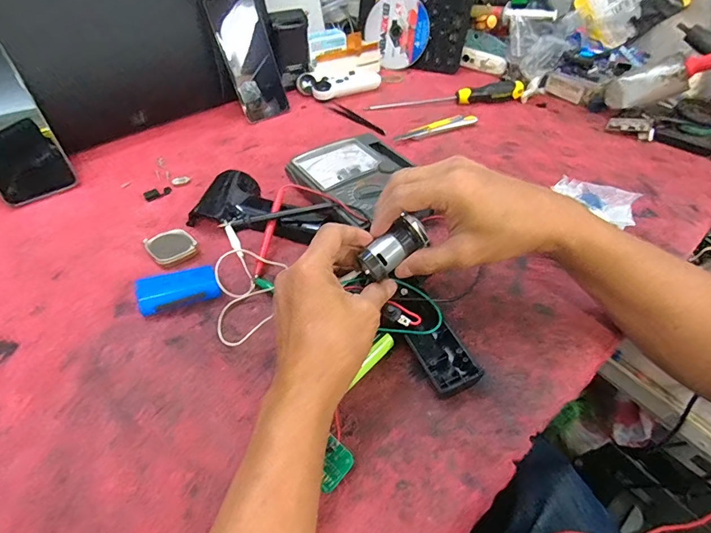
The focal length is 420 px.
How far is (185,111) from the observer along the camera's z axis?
62.5 cm

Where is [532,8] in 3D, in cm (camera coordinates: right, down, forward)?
(29.3, -42.5, 70.3)

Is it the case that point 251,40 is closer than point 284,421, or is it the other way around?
point 284,421

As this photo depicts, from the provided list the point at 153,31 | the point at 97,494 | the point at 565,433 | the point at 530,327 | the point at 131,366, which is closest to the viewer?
the point at 97,494

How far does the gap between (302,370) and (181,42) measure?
524 millimetres

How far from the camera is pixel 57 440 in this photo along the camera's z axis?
0.966 ft

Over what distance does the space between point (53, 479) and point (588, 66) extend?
799 millimetres

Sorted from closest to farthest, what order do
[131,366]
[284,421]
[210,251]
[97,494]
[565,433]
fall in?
1. [284,421]
2. [97,494]
3. [131,366]
4. [210,251]
5. [565,433]

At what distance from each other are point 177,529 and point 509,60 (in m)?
0.766

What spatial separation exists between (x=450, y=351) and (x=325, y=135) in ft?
1.260

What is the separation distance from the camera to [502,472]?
28.4 centimetres

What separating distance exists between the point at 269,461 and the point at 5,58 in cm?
50.3

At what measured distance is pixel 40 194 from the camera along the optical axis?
489 mm

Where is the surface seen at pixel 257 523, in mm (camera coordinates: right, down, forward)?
(-48, 127, 206)

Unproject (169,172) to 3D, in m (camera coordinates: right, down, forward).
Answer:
(-0.231, -0.115, 0.533)

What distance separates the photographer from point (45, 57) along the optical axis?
1.733 ft

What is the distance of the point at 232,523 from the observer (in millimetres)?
209

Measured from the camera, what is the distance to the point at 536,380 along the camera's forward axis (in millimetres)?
330

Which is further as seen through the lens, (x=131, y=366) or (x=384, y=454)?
(x=131, y=366)

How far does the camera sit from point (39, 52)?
0.524 meters

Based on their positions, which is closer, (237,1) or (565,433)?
(237,1)

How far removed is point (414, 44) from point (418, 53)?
0.049ft

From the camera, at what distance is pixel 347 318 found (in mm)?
277
